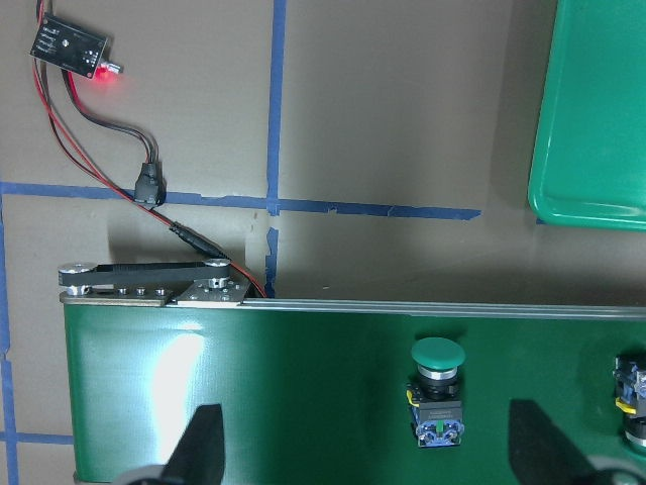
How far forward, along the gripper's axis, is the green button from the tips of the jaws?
Roughly 0.184 metres.

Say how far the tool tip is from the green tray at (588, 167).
Roughly 0.358 metres.

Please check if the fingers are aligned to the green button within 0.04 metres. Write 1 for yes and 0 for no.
0

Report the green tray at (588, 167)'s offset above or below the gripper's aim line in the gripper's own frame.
0.096 metres up.

